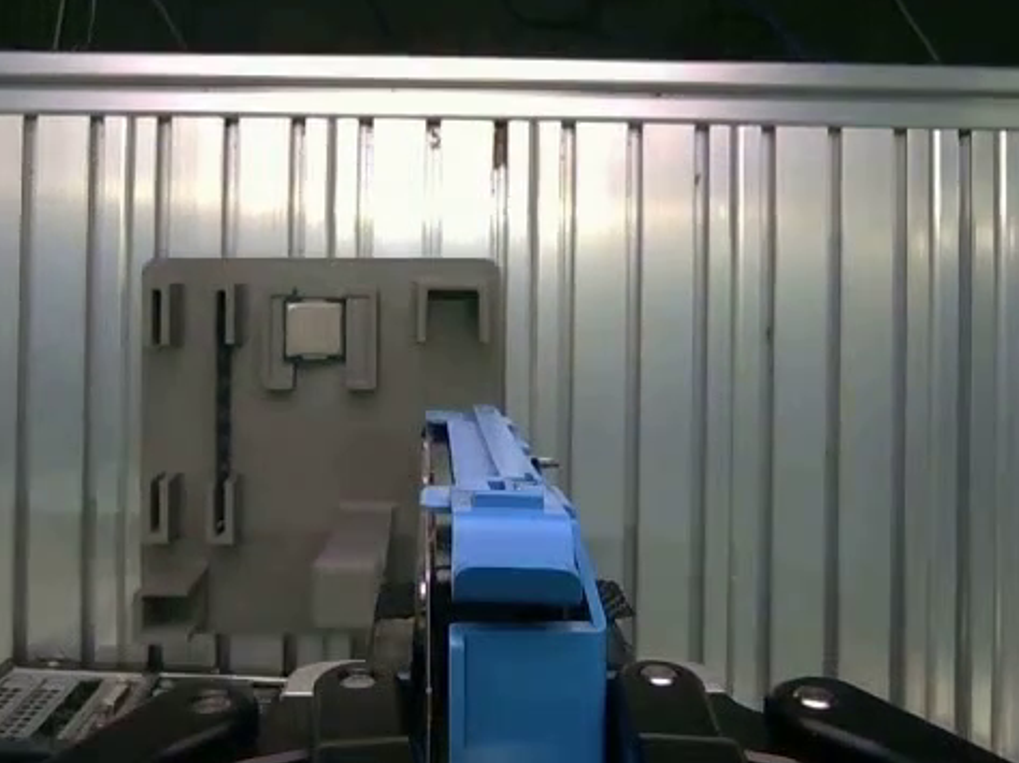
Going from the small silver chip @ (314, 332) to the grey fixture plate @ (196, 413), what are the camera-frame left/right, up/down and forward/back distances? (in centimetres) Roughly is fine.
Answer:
7 centimetres left, 5 centimetres down, 1 centimetre forward
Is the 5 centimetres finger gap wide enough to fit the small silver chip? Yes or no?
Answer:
yes
